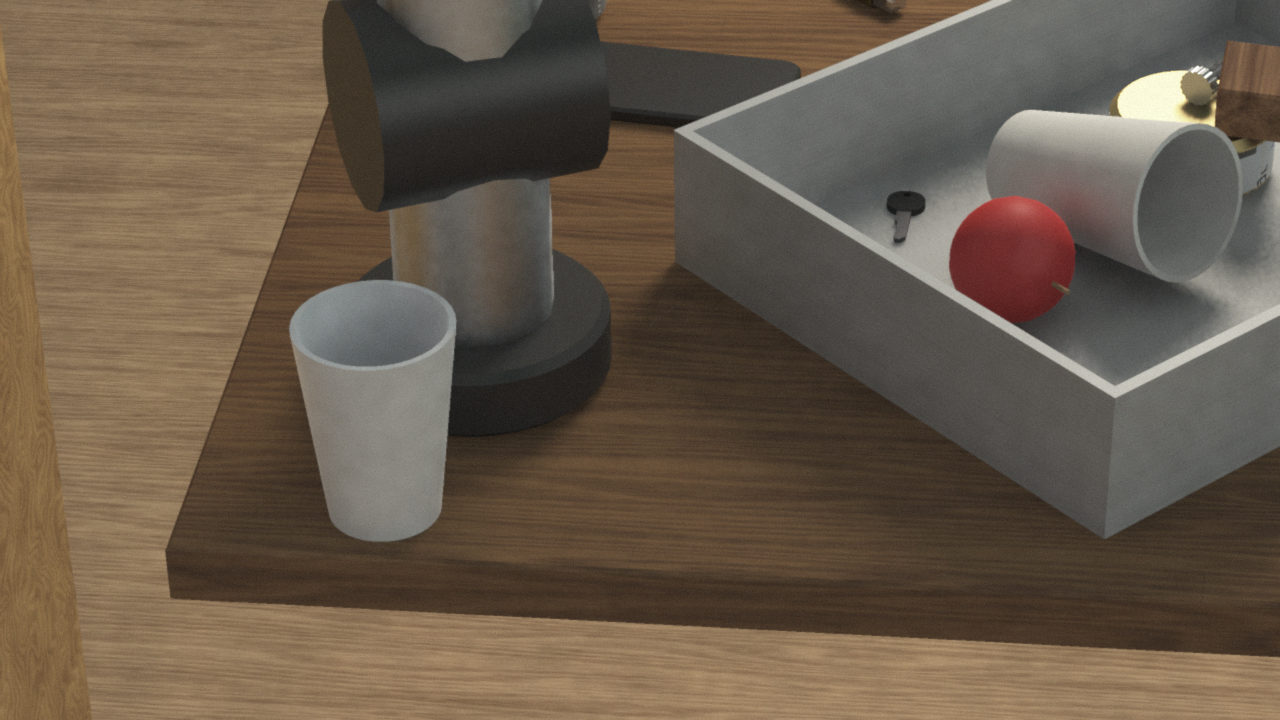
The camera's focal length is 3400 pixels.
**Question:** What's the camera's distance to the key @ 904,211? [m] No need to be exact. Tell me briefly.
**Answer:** Maybe 1.7 metres.

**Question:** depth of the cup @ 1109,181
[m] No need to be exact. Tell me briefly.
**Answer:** Approximately 1.6 metres.

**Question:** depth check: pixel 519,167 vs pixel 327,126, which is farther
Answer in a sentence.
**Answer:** Pixel 327,126 is further.

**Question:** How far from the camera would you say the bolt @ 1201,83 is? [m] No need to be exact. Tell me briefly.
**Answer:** About 1.7 metres from the camera.

